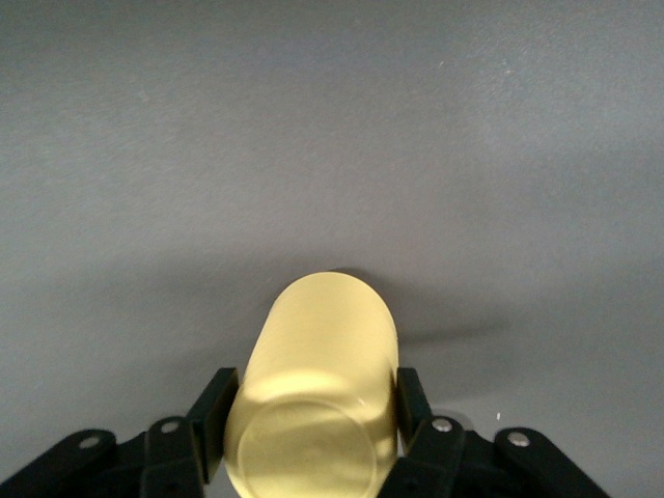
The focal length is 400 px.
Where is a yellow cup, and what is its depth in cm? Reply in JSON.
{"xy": [316, 398], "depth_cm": 11.7}
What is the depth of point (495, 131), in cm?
18.9
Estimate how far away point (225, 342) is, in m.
0.219
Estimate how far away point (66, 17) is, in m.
0.189
